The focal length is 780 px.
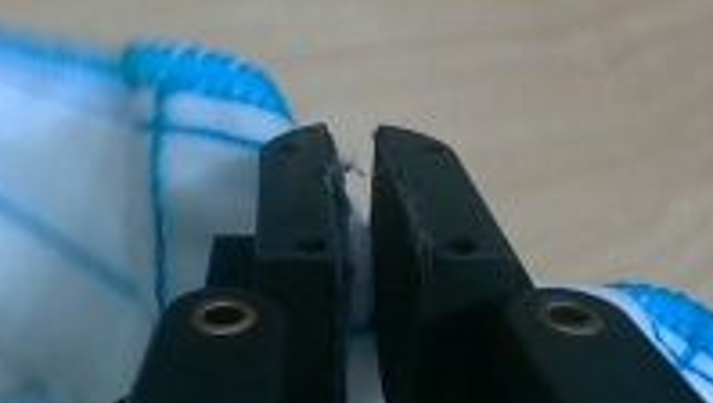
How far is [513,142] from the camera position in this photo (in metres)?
0.219

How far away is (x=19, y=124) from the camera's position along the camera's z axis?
6.45 inches

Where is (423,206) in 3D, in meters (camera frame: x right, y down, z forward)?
(0.007, 0.001, 0.089)

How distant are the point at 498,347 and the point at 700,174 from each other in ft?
0.603

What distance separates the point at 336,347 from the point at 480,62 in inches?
6.51

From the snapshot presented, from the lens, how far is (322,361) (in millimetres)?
82

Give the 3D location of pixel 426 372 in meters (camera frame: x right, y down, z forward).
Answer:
(0.007, 0.017, 0.081)

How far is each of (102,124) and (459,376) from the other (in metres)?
0.114

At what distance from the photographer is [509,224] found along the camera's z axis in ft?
0.664

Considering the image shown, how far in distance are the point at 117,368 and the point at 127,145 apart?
0.049m

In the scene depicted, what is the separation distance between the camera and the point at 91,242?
0.156m

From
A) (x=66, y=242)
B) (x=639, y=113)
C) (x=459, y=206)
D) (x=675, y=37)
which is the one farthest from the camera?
(x=675, y=37)

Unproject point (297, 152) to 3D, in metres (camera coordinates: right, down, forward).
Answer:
(-0.008, -0.007, 0.108)

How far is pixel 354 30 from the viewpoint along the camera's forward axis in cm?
22.3

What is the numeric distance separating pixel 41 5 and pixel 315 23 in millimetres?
74

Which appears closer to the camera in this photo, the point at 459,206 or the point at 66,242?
the point at 459,206

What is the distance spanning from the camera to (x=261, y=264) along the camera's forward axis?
8.0cm

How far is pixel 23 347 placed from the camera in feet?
0.458

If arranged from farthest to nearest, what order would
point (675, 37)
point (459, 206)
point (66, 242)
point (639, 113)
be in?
point (675, 37) → point (639, 113) → point (66, 242) → point (459, 206)

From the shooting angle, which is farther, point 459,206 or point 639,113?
point 639,113

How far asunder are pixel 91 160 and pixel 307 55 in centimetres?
7.2

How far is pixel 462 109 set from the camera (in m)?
0.219
